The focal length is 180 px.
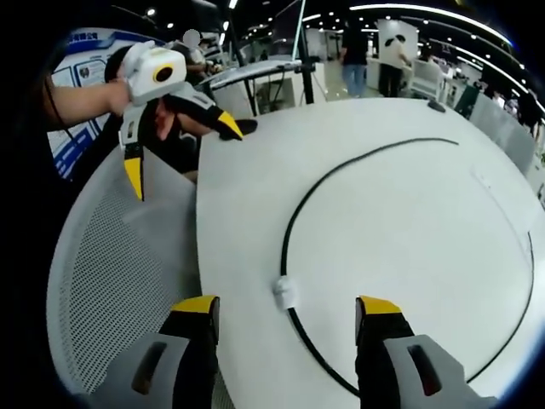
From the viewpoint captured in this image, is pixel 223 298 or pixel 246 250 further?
pixel 246 250

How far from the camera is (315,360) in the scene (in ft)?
0.413

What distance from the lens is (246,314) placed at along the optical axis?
0.540 ft

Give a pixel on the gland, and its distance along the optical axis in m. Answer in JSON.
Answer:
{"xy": [283, 292], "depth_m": 0.160}

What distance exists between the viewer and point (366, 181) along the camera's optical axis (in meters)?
0.258

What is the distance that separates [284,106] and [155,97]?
229.4 cm

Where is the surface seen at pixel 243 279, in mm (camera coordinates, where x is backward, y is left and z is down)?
(-191, 42, 76)

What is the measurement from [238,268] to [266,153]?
0.748 feet

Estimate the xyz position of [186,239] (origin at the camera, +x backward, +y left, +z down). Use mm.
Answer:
(-250, 147, 43)

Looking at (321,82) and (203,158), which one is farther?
(321,82)

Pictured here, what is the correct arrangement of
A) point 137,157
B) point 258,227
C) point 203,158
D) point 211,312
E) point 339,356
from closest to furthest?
point 211,312
point 339,356
point 137,157
point 258,227
point 203,158

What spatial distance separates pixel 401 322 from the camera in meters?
0.062

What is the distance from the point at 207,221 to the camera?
253 millimetres

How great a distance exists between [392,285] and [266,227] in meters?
0.168

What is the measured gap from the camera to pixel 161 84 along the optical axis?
141 mm

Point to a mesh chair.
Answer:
[111, 290]

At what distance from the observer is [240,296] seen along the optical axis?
0.586 feet

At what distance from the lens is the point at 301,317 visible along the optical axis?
0.514 ft

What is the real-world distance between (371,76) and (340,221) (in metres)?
4.169
